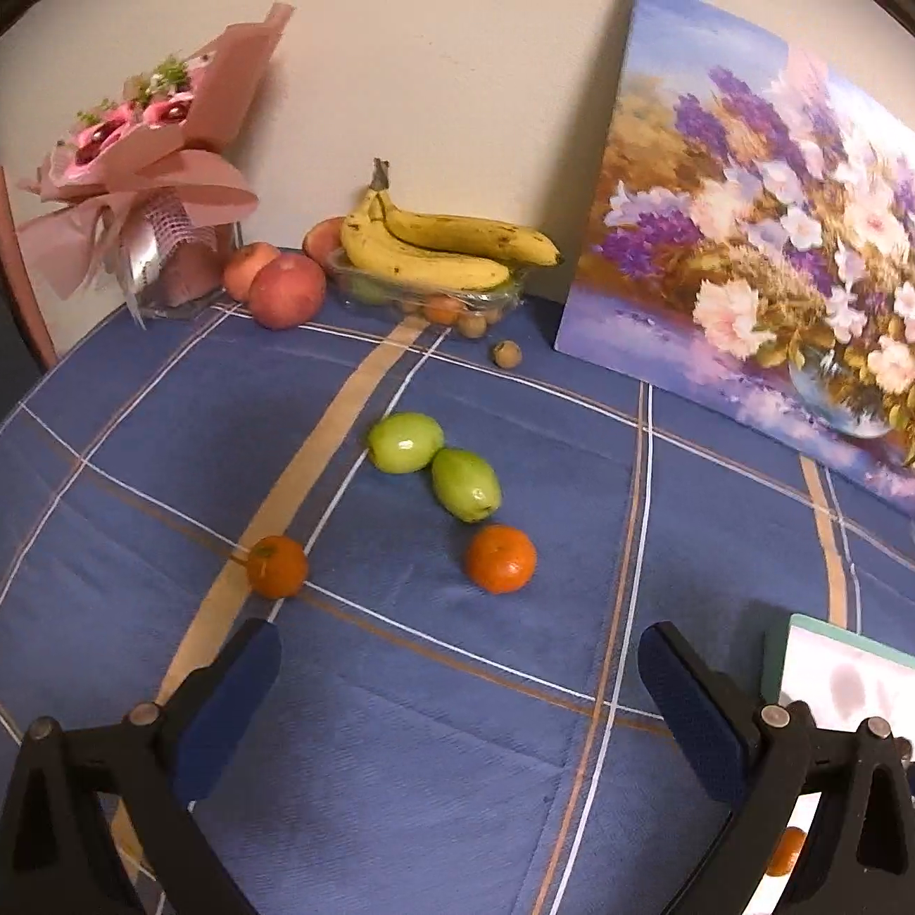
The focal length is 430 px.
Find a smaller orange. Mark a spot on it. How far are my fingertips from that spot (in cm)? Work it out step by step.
Where the fingertips would meet: pixel (453, 606), depth ≈ 13.1 cm
Smaller orange: pixel (500, 560), depth ≈ 23.4 cm
Forward = object depth - fingertip depth = 23.4 - 13.1 = 10.3 cm
Right of the fingertips ≈ 2.6 cm
Down from the fingertips ≈ 0.2 cm
Total distance = sqrt(forward^2 + right^2 + down^2) = sqrt(10.3^2 + 2.6^2 + 0.2^2) = 10.6 cm
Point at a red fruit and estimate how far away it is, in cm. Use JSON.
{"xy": [285, 293], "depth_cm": 34.9}
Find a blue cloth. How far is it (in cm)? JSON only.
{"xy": [441, 751], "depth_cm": 19.7}
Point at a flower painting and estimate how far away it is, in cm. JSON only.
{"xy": [785, 262], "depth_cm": 25.5}
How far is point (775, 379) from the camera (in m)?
0.325
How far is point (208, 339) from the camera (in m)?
0.369
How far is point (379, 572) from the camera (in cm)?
25.2
